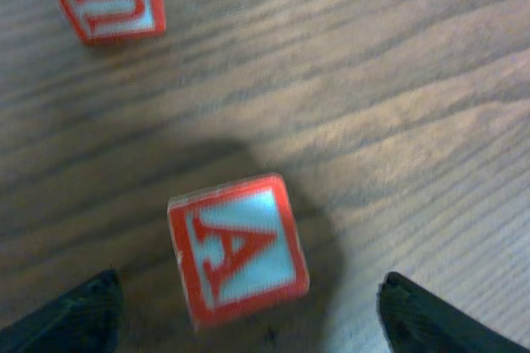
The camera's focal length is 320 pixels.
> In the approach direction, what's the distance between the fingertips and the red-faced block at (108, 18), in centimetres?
It's 4.3 centimetres.
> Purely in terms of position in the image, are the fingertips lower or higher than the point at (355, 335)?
The fingertips are higher in the image.
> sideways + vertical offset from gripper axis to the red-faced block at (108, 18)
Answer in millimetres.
Move the gripper 45 millimetres left and 72 millimetres up.
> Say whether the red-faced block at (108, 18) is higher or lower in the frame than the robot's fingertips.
The red-faced block at (108, 18) is higher in the frame.
